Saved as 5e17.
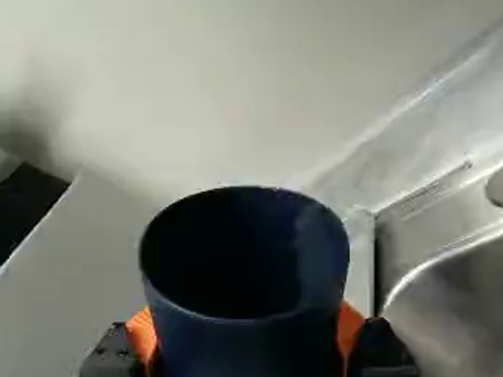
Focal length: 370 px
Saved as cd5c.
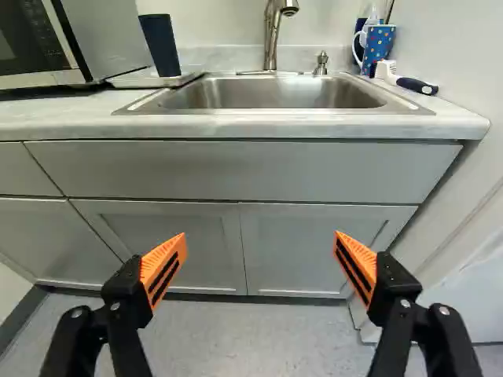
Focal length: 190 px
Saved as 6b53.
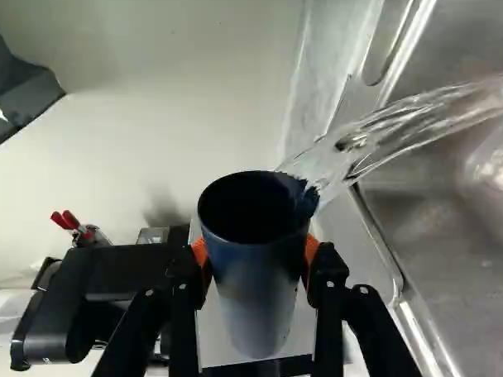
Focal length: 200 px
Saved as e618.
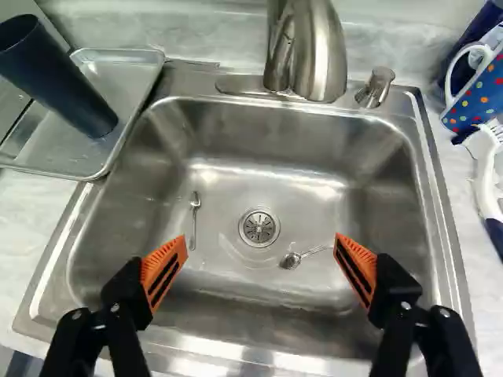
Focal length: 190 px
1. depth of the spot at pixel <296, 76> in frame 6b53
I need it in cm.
~37.5 cm
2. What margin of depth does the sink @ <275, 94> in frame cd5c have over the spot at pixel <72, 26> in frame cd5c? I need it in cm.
~33.3 cm
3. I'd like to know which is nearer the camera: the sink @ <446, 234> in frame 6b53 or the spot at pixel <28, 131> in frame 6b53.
the sink @ <446, 234> in frame 6b53
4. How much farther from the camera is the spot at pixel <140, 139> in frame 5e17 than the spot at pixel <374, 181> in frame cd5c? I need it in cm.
12.5 cm
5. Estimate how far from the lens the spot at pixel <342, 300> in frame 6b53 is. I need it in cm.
~11.1 cm
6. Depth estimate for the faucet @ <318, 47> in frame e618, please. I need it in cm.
~15.4 cm
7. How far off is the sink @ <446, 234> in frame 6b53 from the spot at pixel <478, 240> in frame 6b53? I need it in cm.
~3.5 cm
